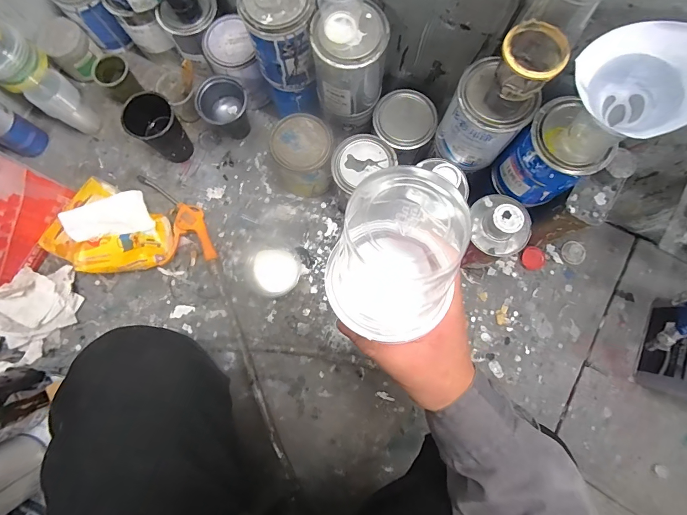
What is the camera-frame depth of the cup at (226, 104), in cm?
70.6
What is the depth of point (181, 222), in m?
0.70
